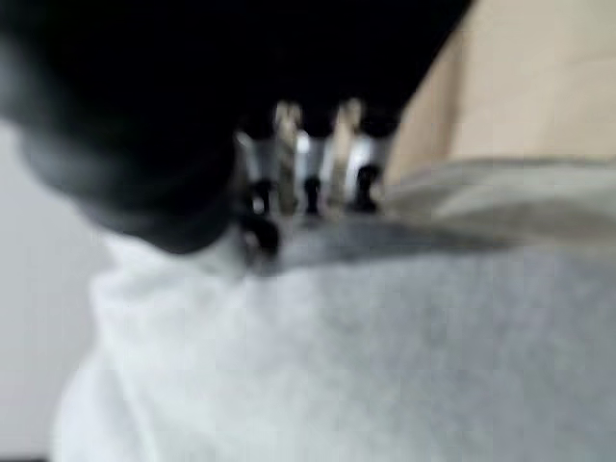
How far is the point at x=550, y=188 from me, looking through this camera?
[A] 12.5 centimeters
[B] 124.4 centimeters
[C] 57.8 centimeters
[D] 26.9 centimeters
A
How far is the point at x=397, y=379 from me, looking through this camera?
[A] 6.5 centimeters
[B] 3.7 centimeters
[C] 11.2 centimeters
C
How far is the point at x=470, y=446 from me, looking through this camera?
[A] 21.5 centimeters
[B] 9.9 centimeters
B
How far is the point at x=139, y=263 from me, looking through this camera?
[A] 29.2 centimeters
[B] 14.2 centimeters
B
